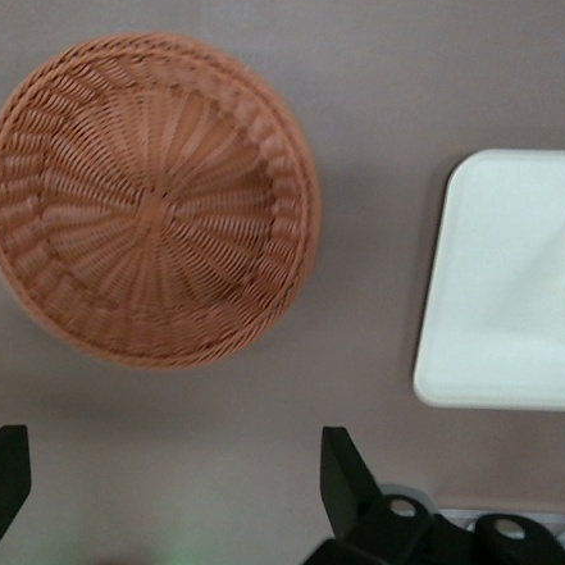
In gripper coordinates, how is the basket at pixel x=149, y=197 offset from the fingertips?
left 4.8 cm; up 7.2 cm; forward 31.4 cm
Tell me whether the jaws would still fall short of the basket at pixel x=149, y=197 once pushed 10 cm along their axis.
yes
